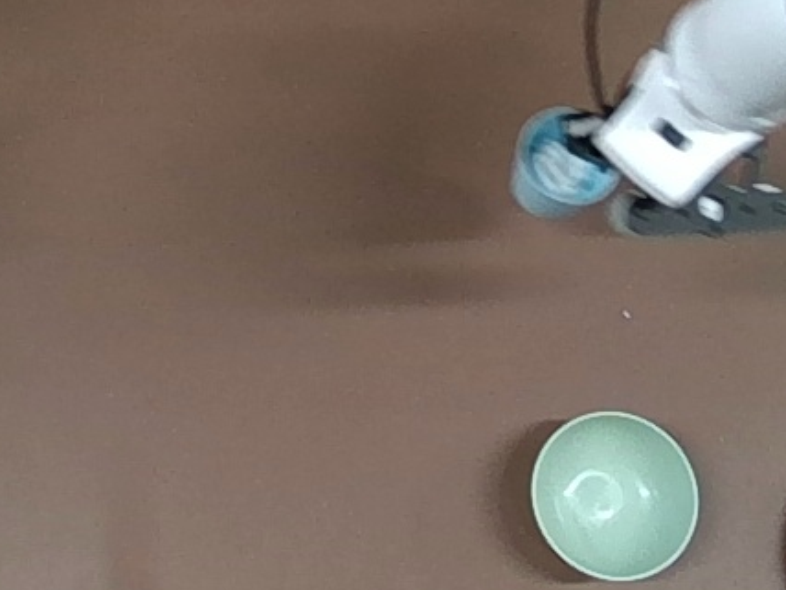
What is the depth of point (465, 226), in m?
1.10
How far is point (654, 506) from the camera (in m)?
1.01
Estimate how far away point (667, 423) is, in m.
1.04
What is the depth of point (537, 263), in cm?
109.5
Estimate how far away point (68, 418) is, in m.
1.06
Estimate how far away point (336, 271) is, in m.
1.08
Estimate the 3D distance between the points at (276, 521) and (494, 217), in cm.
33.4
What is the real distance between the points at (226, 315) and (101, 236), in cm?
13.8
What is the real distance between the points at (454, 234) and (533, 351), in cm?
12.5
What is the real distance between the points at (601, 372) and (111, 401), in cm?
43.0
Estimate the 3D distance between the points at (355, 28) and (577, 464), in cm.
45.8
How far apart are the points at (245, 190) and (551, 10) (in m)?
0.35
